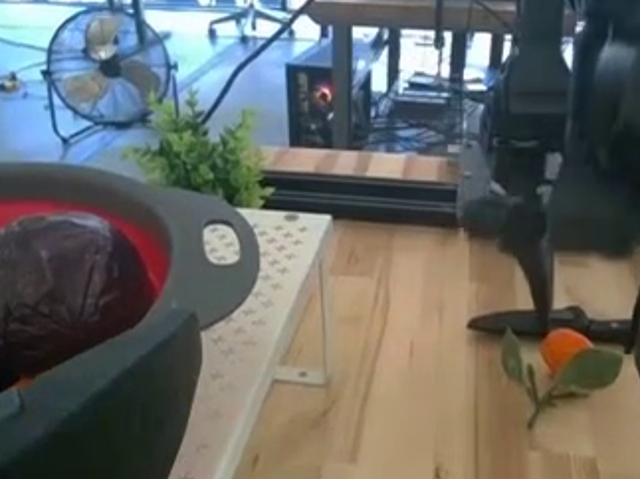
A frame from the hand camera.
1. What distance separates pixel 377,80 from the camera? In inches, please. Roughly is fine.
113in
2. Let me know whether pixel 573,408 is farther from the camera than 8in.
yes
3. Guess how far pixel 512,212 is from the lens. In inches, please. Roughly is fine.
17in
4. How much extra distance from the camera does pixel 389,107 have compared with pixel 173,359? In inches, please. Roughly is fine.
104in
